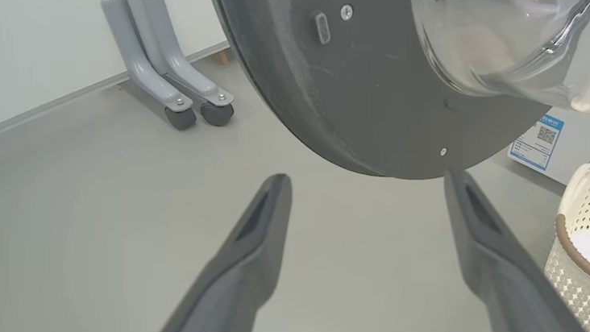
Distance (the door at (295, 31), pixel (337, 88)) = 4.3 cm
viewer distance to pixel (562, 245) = 39.8 cm
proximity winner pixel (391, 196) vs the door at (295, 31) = the door at (295, 31)
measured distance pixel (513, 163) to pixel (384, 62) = 55.7 cm
